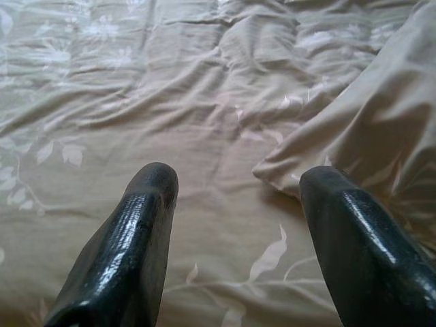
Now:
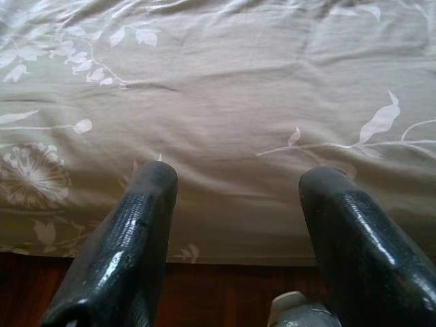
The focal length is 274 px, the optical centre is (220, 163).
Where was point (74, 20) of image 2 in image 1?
[5, 131]
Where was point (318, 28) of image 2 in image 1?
[229, 152]
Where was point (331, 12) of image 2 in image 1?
[242, 135]
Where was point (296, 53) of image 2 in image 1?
[206, 178]
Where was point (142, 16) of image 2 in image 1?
[71, 131]
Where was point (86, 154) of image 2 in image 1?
out of view
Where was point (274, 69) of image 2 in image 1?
[184, 197]
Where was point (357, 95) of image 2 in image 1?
[253, 228]
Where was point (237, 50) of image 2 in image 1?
hidden
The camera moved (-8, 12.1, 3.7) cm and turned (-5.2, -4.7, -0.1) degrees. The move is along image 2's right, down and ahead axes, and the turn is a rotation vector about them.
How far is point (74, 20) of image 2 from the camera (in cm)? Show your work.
In image 1: (5, 131)
Lens distortion: small
Corrected for the turn = (5, 131) rotated by (5.2, 4.7, 0.1) degrees = (37, 108)
Shift in y = 108 - 20 = 88 px
Pixels from centre = 108 - 163 = -55 px
Depth = (focal length · move down - pixels from centre · move ahead) / shift = (274 · 12.1 - (-55) · 3.7) / 88 = (3315.4 - (-203.5)) / 88 = 3518.9 / 88 = 40.0 cm
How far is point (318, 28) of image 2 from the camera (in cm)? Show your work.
In image 1: (229, 152)
Lens distortion: small
Corrected for the turn = (229, 152) rotated by (5.2, 4.7, 0.1) degrees = (252, 127)
Shift in y = 127 - 28 = 99 px
Pixels from centre = 127 - 163 = -36 px
Depth = (focal length · move down - pixels from centre · move ahead) / shift = (274 · 12.1 - (-36) · 3.7) / 99 = (3315.4 - (-133.2)) / 99 = 3448.6 / 99 = 34.8 cm
